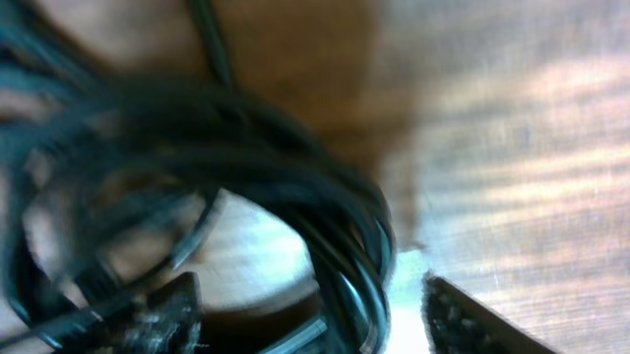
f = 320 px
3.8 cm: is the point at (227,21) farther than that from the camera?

yes

